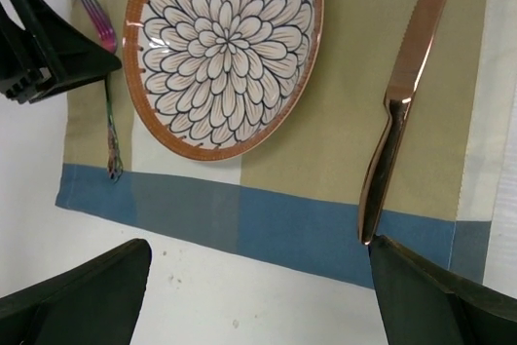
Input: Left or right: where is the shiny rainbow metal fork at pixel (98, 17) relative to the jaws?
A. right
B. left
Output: B.
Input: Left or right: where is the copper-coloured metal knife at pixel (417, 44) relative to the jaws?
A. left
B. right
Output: B.
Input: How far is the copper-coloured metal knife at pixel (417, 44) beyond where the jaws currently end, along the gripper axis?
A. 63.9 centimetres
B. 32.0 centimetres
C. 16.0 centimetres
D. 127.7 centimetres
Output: C.
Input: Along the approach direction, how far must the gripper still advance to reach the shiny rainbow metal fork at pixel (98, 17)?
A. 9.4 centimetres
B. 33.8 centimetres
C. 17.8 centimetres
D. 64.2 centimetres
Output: B.
